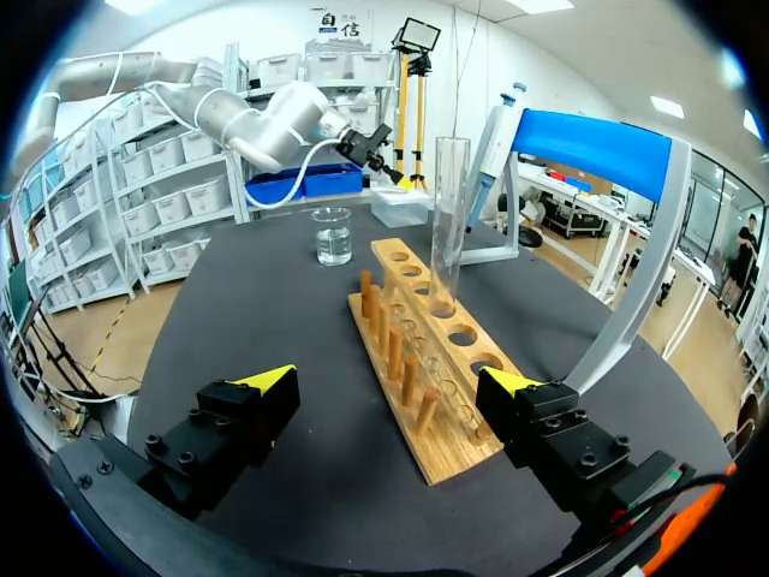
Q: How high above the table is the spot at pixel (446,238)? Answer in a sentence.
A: Its height is 14.6 cm.
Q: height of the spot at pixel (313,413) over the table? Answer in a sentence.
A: Its height is 0.0 cm.
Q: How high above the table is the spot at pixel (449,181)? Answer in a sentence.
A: It's 18.3 cm up.
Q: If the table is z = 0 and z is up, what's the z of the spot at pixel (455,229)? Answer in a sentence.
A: It's 15.3 cm up.
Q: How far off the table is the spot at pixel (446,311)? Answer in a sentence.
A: It's 8.8 cm up.
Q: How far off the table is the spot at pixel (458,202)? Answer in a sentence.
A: Its height is 17.0 cm.
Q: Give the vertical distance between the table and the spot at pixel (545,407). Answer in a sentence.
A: It's 14.6 cm up.
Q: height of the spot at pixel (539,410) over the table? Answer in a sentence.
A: Its height is 14.6 cm.
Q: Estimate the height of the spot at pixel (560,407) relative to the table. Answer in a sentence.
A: It's 14.4 cm up.
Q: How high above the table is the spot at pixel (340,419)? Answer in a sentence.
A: It's 0.0 cm up.
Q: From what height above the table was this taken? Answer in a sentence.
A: The camera is at 21.0 cm.
